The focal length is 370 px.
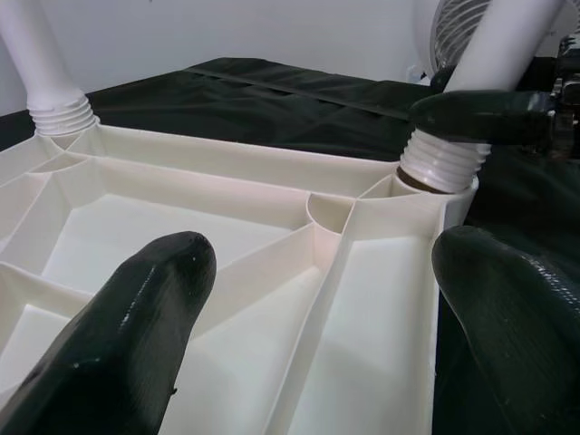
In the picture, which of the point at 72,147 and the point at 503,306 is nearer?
the point at 503,306

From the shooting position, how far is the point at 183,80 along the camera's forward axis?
637mm

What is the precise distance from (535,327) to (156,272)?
0.072 m

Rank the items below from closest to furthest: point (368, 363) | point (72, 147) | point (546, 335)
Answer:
point (546, 335) < point (368, 363) < point (72, 147)

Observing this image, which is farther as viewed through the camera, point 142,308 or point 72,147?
point 72,147

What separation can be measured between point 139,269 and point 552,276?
0.081m

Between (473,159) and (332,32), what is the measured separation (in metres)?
0.769

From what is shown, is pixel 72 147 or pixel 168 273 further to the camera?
pixel 72 147

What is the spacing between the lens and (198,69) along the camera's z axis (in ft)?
2.146

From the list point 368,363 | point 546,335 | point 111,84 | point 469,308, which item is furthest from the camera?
point 111,84

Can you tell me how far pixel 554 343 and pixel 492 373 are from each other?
0.77 inches

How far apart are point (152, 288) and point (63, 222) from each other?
0.781 ft

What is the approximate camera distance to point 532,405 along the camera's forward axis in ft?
0.212

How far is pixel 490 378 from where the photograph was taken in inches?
3.04

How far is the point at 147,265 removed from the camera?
7.5cm

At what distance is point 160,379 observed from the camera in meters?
0.068

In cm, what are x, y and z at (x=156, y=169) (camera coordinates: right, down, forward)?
(-9.5, -3.6, 26.5)

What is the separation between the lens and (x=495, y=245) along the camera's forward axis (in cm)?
8.2

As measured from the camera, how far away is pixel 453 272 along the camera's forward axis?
0.308ft

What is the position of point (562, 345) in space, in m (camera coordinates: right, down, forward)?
(0.045, 0.021, 0.059)

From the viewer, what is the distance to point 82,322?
61 millimetres

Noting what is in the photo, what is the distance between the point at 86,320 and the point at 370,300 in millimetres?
149

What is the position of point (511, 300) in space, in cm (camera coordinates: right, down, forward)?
(4.4, 1.6, 7.1)
